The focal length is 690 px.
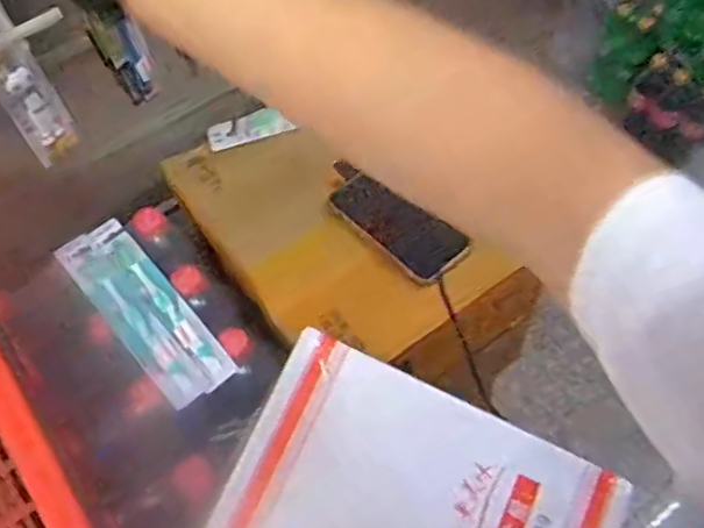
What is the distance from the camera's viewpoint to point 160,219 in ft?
2.37

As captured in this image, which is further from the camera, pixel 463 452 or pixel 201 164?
pixel 201 164

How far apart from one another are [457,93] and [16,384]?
0.47 meters

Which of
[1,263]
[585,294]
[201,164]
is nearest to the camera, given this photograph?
[585,294]

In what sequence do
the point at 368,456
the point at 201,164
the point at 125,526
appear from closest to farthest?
1. the point at 368,456
2. the point at 125,526
3. the point at 201,164

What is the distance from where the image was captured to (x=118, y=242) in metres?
0.68

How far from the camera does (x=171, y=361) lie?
0.62 m

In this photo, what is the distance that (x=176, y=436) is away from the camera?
600 mm

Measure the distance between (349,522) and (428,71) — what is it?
1.140 ft

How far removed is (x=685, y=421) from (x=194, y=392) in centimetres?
43.5

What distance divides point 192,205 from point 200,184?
0.03m

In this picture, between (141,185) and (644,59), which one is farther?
(644,59)

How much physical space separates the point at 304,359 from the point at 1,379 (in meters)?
0.26

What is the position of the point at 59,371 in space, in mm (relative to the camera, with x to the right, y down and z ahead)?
(-289, 107, 679)

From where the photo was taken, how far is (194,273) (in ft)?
2.28

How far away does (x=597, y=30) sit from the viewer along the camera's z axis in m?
1.62

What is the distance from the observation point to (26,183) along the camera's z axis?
68.8 centimetres

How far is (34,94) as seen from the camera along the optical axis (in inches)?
22.17

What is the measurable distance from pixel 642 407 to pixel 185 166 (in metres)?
0.58

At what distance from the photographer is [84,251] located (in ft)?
2.25

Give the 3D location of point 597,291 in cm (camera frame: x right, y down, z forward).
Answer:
(10.3, 1.1, 28.9)

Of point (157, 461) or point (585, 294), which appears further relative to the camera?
point (157, 461)

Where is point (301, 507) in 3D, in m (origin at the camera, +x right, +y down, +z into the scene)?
(-0.037, 0.180, 0.506)
